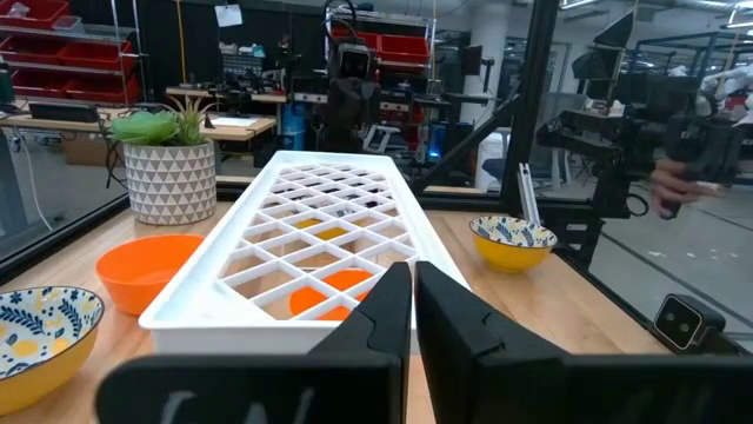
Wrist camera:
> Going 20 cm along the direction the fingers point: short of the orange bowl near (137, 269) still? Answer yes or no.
yes
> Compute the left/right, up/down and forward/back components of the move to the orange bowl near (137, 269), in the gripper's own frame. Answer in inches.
left by 11.3 in, down by 5.8 in, forward by 11.3 in
